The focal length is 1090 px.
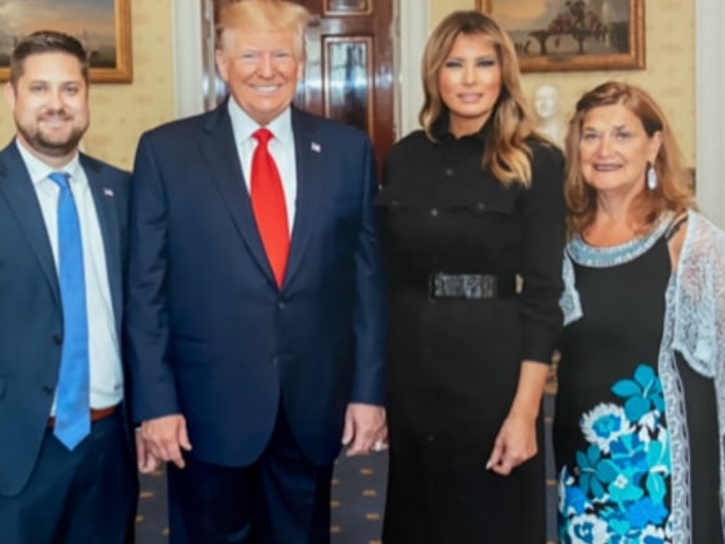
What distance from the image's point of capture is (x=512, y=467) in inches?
101

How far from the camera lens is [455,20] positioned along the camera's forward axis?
251 cm

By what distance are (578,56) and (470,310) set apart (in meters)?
5.92

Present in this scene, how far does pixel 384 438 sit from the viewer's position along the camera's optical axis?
2.79m

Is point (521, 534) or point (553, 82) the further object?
point (553, 82)

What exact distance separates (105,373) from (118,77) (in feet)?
19.9

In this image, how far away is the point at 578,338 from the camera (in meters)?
2.58

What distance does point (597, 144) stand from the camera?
103 inches

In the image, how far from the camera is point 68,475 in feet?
7.83

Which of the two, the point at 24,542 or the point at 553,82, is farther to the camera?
the point at 553,82

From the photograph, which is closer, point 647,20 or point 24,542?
point 24,542

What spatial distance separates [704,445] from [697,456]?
30mm

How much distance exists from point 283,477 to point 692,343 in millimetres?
1035

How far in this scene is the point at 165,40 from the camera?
824 cm

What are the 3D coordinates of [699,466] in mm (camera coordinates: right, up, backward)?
(776, -448, -2538)

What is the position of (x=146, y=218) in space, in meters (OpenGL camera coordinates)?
(-0.51, 0.13, -2.55)

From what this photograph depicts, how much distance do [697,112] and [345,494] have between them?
4.62 meters

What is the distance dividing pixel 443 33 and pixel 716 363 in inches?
39.7

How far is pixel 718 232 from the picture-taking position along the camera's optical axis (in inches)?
103

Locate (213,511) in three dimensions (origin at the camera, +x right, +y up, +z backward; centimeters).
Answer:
(-37, -60, -270)

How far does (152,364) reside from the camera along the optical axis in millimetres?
2515
